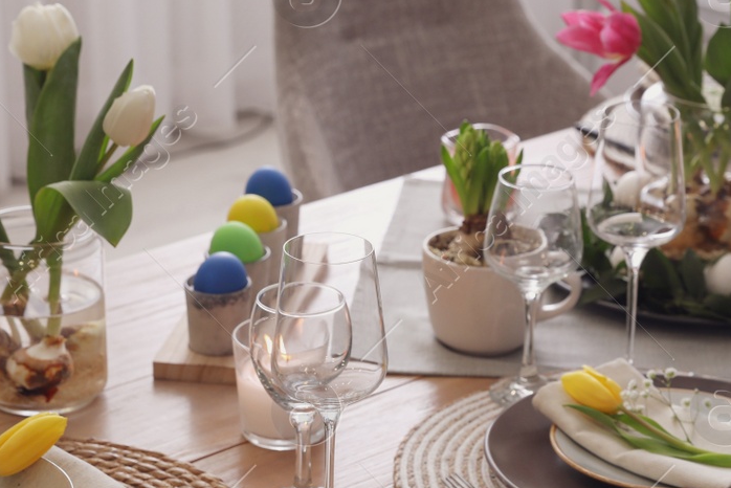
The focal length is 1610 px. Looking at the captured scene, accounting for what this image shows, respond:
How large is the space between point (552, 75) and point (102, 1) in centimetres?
173

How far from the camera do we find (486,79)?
7.31ft

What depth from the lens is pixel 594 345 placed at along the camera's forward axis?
4.52ft

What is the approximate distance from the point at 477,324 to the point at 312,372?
14.8 inches

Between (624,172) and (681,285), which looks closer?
(681,285)

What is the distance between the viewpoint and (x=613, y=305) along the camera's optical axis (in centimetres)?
143

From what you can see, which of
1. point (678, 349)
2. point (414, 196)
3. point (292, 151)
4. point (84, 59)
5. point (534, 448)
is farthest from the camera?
point (84, 59)

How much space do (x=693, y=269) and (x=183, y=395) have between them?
46 centimetres

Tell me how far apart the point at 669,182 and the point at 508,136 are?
0.20m

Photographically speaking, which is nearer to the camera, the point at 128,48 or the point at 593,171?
the point at 593,171

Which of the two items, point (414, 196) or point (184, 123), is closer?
point (414, 196)

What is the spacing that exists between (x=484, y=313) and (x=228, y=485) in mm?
286

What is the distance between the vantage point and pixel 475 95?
2.22 meters

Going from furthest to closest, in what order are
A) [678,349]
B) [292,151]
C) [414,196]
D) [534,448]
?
1. [292,151]
2. [414,196]
3. [678,349]
4. [534,448]

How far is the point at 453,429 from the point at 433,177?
0.57 metres

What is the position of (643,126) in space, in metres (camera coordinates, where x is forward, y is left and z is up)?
(1.33, -0.23, 0.10)

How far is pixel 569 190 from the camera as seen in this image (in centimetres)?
119

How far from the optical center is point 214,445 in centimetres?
123

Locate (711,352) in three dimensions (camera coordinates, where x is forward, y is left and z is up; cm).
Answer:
(137, -30, -9)

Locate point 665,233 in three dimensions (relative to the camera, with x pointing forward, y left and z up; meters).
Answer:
(1.28, -0.24, 0.01)

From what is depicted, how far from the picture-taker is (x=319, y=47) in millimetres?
2103

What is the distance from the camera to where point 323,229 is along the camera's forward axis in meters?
1.62

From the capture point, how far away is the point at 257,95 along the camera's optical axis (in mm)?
4212
